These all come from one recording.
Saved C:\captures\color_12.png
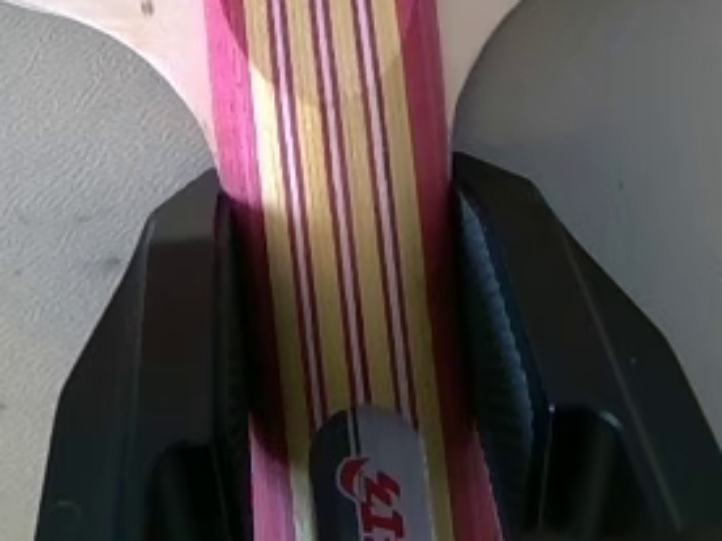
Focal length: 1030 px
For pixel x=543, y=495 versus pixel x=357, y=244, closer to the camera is pixel x=543, y=495.
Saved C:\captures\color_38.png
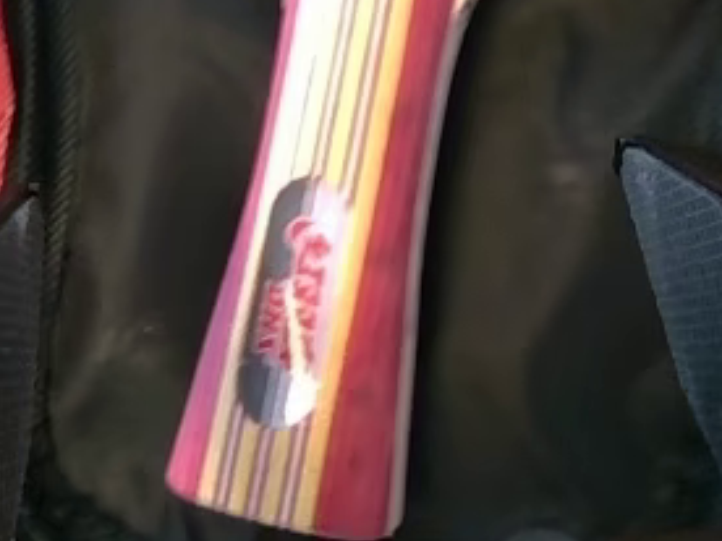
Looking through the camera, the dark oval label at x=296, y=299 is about fifteen centimetres away.
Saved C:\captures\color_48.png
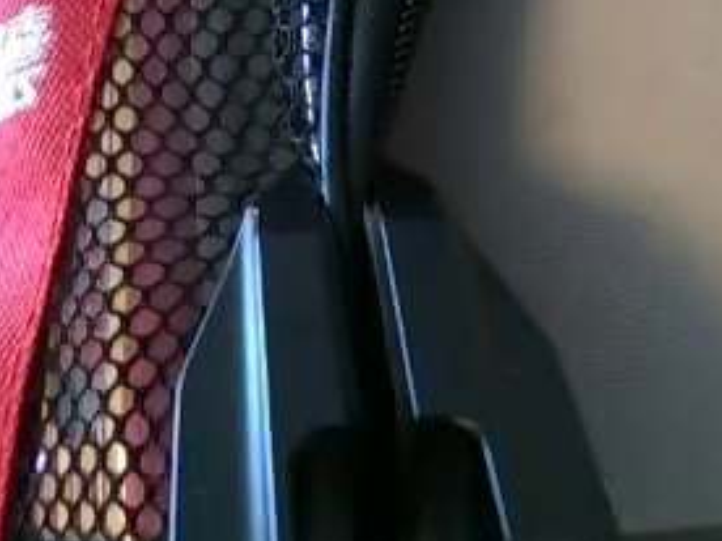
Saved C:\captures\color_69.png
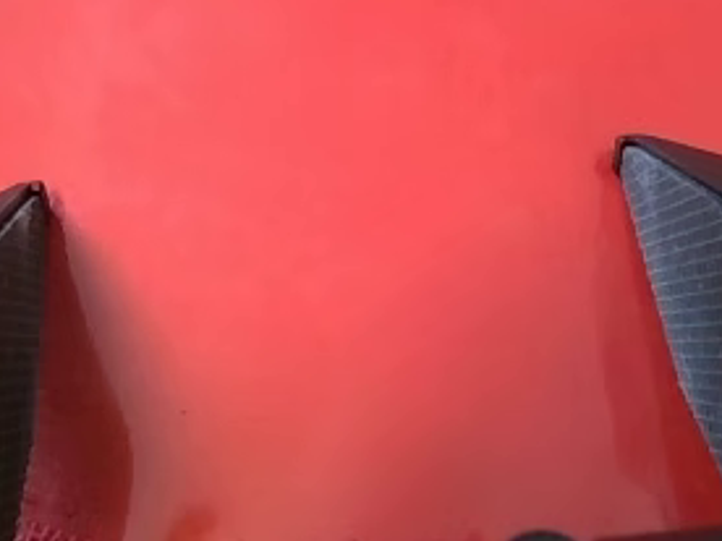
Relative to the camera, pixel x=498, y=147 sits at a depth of thirteen centimetres.
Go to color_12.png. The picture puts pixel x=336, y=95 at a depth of eleven centimetres.
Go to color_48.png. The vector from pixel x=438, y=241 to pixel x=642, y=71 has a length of four centimetres.
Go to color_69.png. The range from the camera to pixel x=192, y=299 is thirteen centimetres.
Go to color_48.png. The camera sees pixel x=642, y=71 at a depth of thirteen centimetres.
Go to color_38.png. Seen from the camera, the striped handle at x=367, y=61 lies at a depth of fifteen centimetres.
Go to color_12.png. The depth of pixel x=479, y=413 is twelve centimetres.
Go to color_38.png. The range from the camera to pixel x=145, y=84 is seventeen centimetres.
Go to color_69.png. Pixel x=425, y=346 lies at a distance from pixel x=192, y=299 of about three centimetres.
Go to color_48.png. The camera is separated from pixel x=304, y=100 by twelve centimetres.
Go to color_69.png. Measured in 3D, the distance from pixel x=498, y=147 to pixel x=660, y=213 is two centimetres.
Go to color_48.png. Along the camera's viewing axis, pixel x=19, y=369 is sixteen centimetres out.
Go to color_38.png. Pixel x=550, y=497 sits seventeen centimetres from the camera.
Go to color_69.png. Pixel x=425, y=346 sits thirteen centimetres from the camera.
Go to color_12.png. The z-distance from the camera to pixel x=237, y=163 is twelve centimetres.
